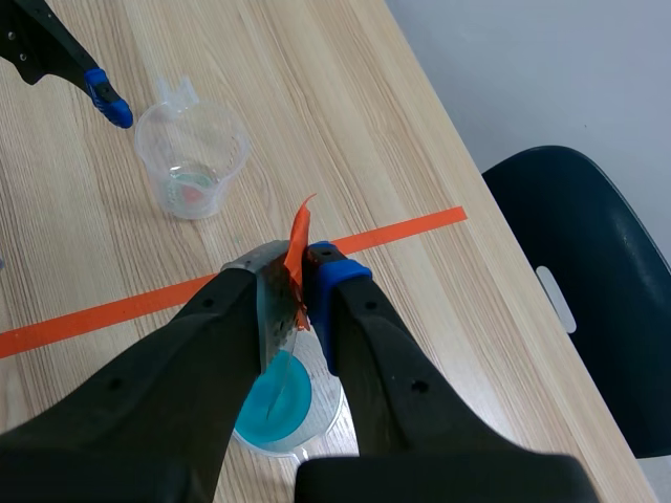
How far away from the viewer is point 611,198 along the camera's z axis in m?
0.562

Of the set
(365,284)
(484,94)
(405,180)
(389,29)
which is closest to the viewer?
(365,284)

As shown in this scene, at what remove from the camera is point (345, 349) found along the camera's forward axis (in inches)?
3.74

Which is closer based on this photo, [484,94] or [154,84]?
[154,84]

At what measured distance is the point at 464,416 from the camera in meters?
0.060

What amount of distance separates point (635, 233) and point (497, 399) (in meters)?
0.307

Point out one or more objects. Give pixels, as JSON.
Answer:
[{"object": "metal strip", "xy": [278, 315]}, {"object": "blue beaker", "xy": [281, 402]}]

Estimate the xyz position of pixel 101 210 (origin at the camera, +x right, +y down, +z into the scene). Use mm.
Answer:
(-231, -38, 390)

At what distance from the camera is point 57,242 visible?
366mm

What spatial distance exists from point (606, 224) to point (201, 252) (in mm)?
527

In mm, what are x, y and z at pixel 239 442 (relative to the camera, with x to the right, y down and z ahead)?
(-89, 169, 356)

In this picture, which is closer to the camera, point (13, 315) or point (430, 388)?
point (430, 388)

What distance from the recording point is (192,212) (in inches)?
15.32

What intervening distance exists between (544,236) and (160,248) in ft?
1.712

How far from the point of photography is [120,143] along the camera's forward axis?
1.381 feet

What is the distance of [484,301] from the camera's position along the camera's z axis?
50.7cm

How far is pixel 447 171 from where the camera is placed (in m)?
0.569

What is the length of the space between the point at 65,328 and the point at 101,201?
12.4 centimetres
